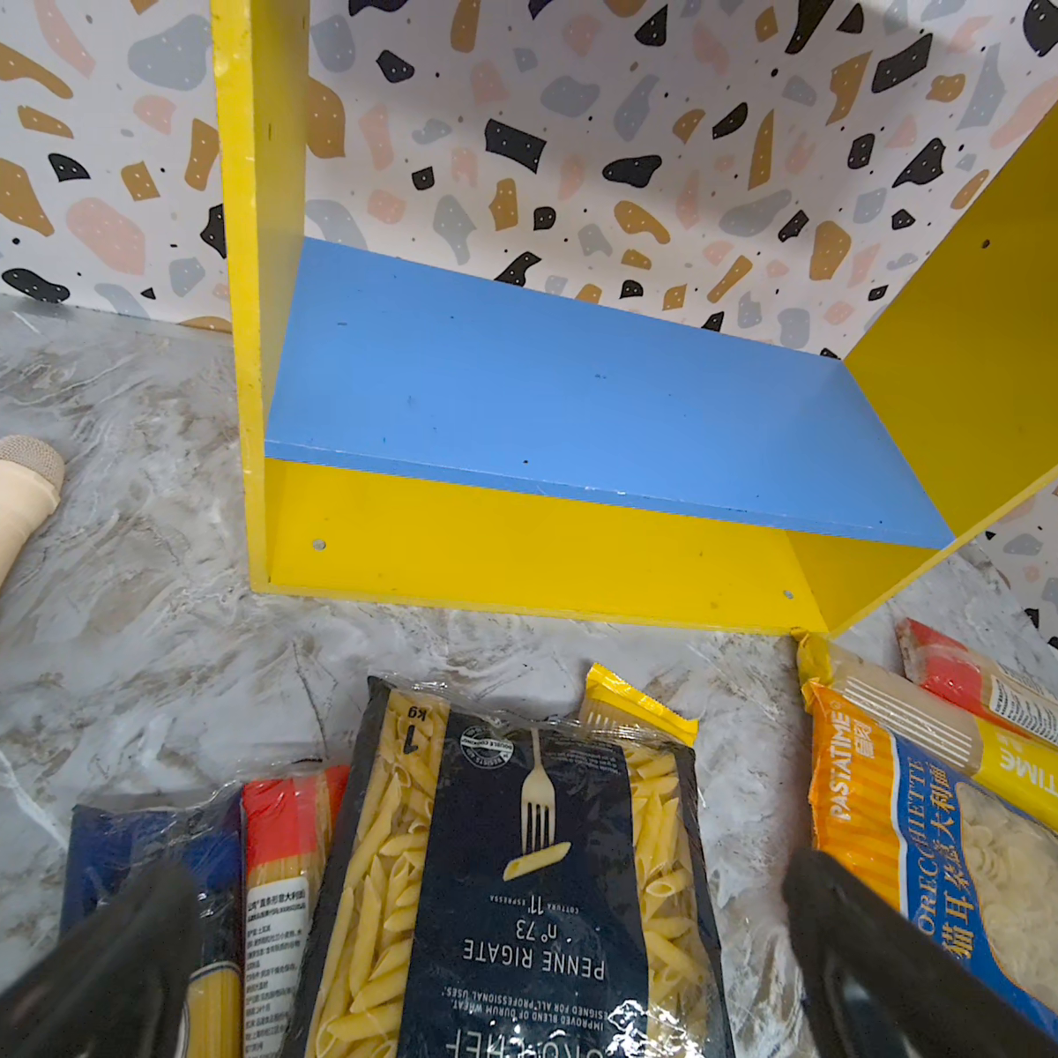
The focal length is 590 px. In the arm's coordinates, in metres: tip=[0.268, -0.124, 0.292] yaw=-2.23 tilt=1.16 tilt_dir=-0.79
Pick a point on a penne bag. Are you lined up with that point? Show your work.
Penne bag: at (514, 931)
Going straight down, the gripper lands at: (350, 1010)
Offset right in the image ≈ 0.071 m
Offset up in the image ≈ 0.027 m
Image right, in the arm's axes = (cos(yaw), sin(yaw)) = (cos(-2.23), sin(-2.23)) = (-0.612, -0.790)
Image up, in the arm's axes = (-sin(yaw), cos(yaw)) = (0.790, -0.612)
Move = offset right × image right + offset up × image up = 0.071 × (-0.612, -0.790) + 0.027 × (0.790, -0.612) = (-0.022, -0.073) m
New position = tip + move = (0.268, -0.124) + (-0.022, -0.073) = (0.246, -0.197) m
Length of the move = √((-0.022)² + (-0.073)²) = 0.076 m
Lined up (within 0.02 m)? 0.076 ≥ 0.02, so no
